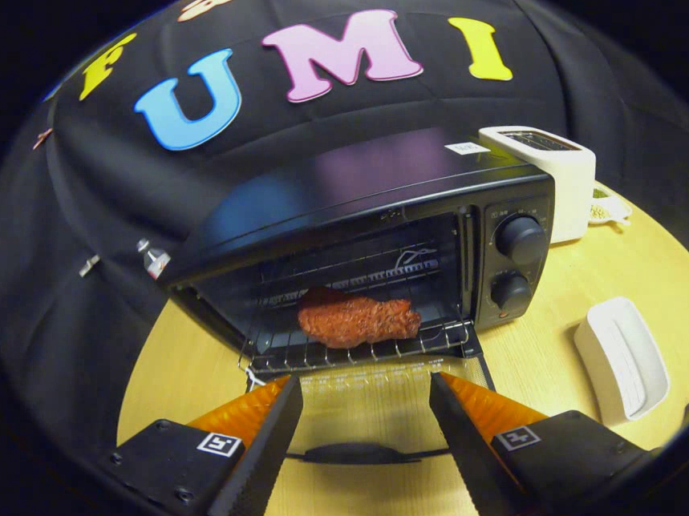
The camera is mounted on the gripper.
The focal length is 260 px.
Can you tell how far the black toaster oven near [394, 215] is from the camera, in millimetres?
Approximately 146 mm.
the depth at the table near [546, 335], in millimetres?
Approximately 204 mm.
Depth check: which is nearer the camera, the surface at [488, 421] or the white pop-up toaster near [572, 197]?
The surface at [488, 421].
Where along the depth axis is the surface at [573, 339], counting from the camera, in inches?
Approximately 7.1 in.
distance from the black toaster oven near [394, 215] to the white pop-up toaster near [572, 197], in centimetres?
Approximately 28.4 cm.
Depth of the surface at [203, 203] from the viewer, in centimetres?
Approximately 66.3 cm.
